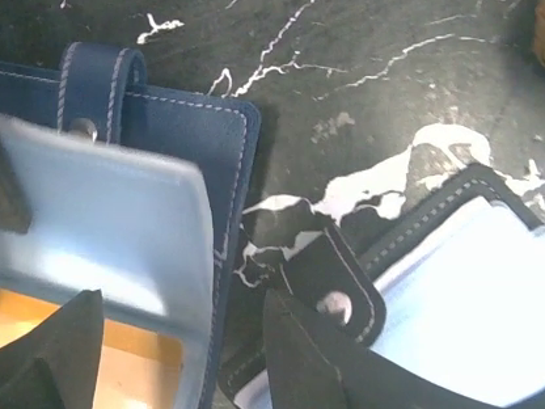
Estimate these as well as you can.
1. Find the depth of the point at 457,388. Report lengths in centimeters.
about 16.4cm
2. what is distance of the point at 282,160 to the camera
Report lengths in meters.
about 0.179m
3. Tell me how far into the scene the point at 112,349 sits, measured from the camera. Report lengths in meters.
about 0.169m
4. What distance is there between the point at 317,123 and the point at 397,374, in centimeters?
about 10.1cm
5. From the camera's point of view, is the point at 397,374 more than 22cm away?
no
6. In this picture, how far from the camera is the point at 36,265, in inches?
about 7.0in
